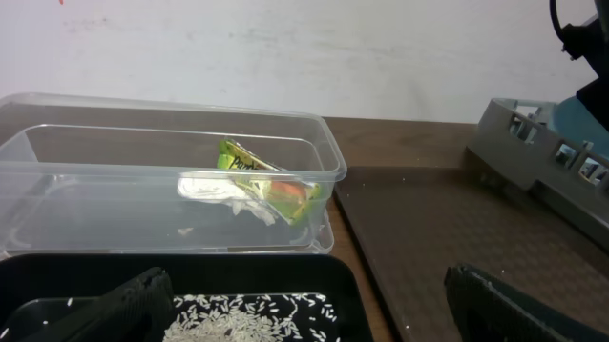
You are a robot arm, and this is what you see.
How far into the scene is the surface at (207, 262), counting from the camera (inches)? Format: JSON
Answer: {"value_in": 9.9}
What's the distance to the surface at (553, 165) from the camera position (inches)? Format: JSON
Answer: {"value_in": 17.6}
Distance from camera: which is greater, the surface at (318, 311) or the surface at (492, 211)? Format: JSON
Answer: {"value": "surface at (492, 211)"}
What's the range from the camera to the surface at (175, 197) (inches)? Format: JSON
Answer: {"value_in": 10.2}
Report the point-to-point distance between the surface at (492, 211) and the surface at (207, 262). Report lengths in inches. Format: JSON
Answer: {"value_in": 15.0}
What's the distance to the surface at (267, 285) from the camera position (inches)? Format: JSON
Answer: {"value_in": 10.5}
